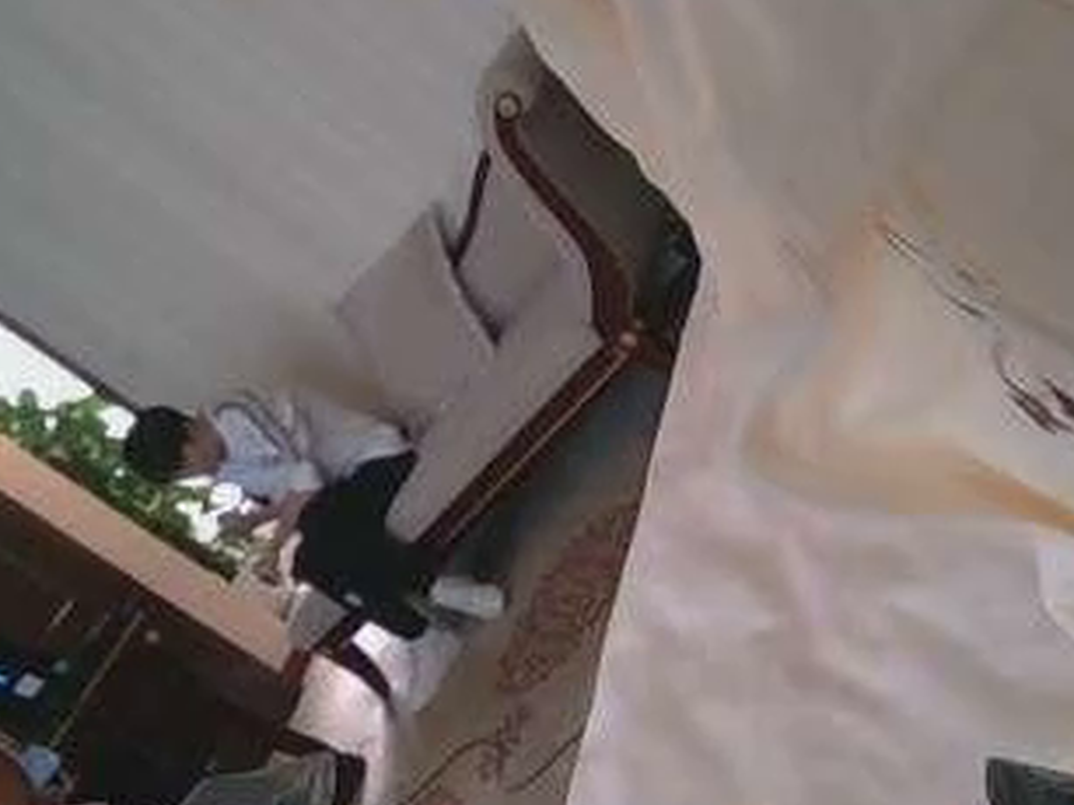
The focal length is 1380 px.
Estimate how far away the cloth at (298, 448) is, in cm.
402.4
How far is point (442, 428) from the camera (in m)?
3.90
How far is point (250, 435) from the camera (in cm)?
373.6
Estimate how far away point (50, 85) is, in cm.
412.9
